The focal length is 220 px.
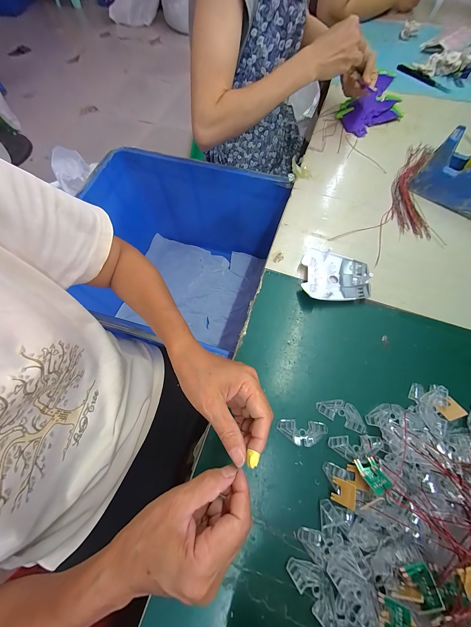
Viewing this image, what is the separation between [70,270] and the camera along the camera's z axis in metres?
0.265

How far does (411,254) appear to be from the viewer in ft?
1.330

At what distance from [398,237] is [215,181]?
472mm

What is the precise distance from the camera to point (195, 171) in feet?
2.007

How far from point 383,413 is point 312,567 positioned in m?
0.195

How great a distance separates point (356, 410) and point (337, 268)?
22.5 cm

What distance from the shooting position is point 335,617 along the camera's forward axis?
0.230 meters

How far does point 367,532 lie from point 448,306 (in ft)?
1.140

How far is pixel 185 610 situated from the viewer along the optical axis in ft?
0.956

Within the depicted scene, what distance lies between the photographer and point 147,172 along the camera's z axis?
2.145ft

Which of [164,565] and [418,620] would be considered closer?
[164,565]

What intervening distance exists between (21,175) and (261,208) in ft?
1.858

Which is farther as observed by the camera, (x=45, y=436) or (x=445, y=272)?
(x=445, y=272)

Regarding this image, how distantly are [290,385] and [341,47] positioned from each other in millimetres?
597

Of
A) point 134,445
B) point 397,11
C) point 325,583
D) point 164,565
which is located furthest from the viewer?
point 397,11

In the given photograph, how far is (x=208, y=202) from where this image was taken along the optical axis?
70.8cm

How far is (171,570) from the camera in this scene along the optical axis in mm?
157

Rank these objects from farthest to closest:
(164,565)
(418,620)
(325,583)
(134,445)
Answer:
1. (134,445)
2. (325,583)
3. (418,620)
4. (164,565)

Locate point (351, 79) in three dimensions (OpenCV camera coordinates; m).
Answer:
(0.248, -0.501, 0.480)

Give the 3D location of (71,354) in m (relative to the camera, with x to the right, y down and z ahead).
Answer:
(-0.190, 0.048, 0.259)

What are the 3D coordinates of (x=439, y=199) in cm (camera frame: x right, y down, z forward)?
(40.5, -22.7, 44.6)

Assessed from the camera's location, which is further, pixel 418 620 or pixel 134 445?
pixel 134 445

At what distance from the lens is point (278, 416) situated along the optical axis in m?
0.310
